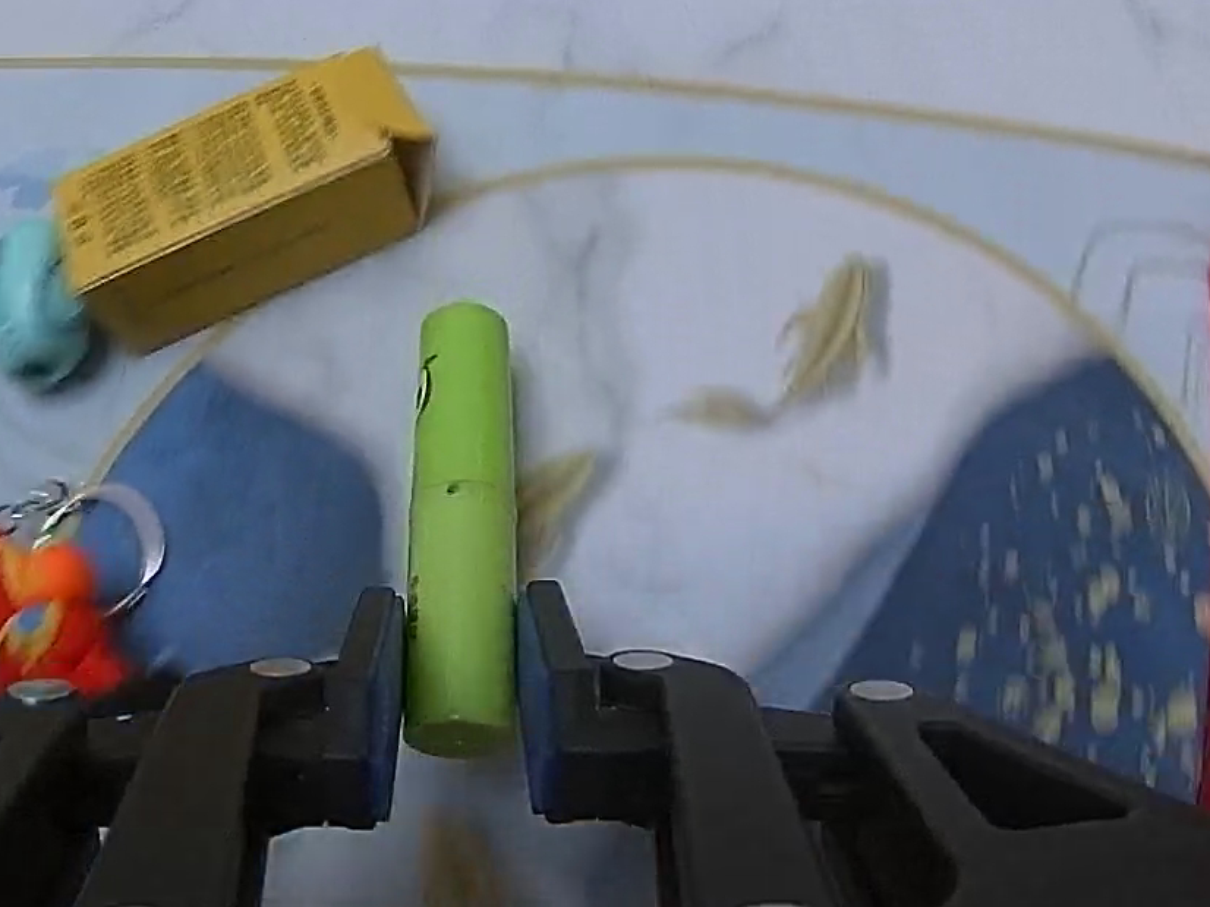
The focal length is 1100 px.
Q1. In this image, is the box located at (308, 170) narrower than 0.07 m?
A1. yes

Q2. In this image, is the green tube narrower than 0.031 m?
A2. yes

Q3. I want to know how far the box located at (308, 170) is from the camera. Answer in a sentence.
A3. The estimated depth of the box located at (308, 170) from the camera is 0.212 m.

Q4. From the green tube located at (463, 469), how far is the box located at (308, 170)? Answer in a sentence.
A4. The direct distance between the green tube located at (463, 469) and the box located at (308, 170) works out to 0.082 m.

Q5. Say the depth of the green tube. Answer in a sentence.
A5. The distance between the lens and the green tube is 0.157 m.

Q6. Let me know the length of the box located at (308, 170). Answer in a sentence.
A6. Lengthwise, the box located at (308, 170) comes in at around 0.079 m.

